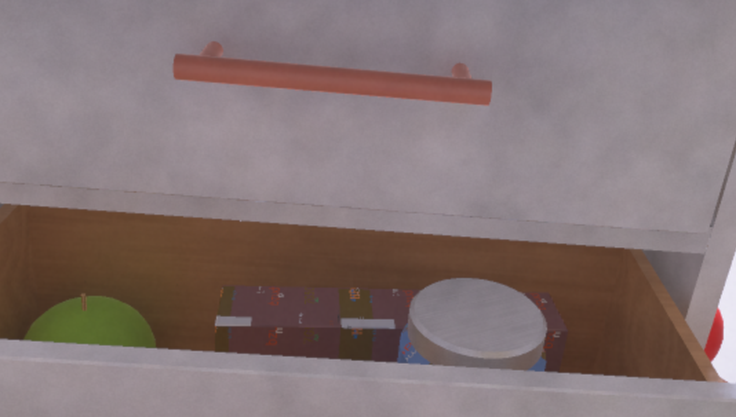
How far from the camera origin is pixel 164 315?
0.51m

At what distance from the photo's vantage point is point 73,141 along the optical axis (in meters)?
0.38

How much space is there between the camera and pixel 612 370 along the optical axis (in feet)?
1.61

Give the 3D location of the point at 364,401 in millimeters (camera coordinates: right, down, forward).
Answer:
(-1, 76, 307)

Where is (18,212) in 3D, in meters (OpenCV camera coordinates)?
(-0.206, 0.002, 0.469)

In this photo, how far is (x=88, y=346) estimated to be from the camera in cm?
30.8

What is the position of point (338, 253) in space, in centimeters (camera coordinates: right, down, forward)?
(-1.8, 2.9, 49.1)

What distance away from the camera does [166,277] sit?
1.642ft

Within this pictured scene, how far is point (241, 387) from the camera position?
0.998 ft

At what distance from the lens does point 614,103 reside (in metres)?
0.36

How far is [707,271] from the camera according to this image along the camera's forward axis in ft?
1.36

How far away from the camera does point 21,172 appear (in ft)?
1.26
